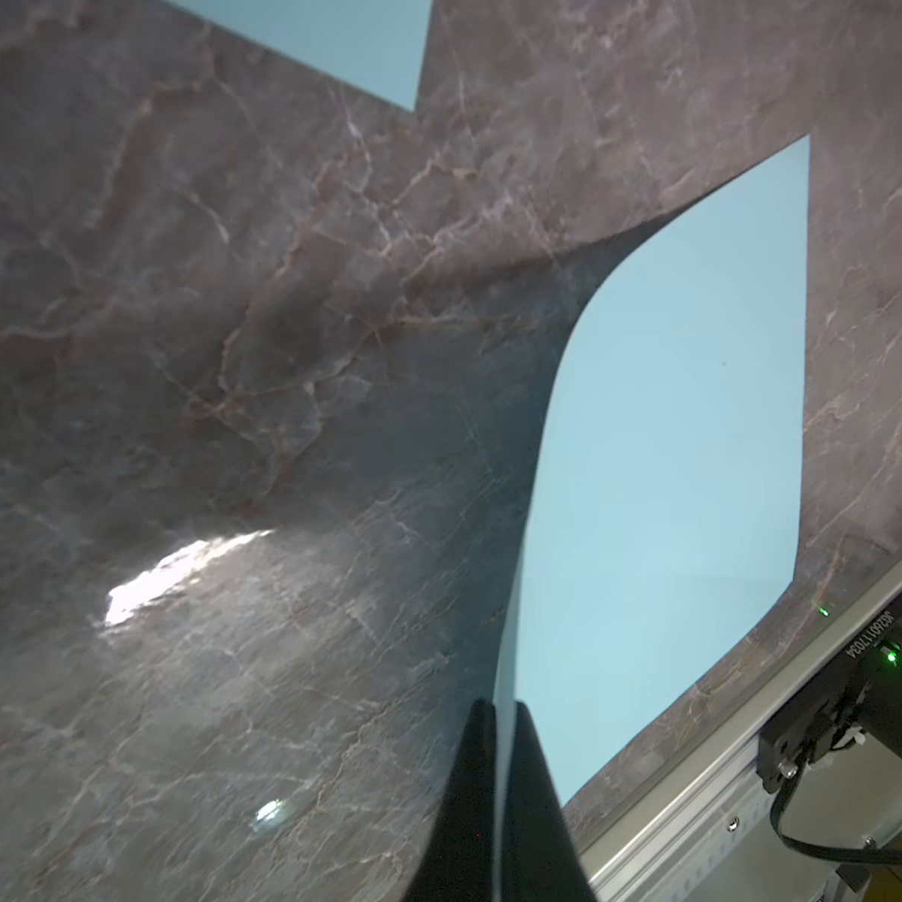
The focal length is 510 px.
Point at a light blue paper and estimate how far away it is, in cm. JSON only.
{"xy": [661, 534], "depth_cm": 17.7}
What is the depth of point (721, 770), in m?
0.28
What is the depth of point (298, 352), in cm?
9.6
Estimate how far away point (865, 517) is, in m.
0.27
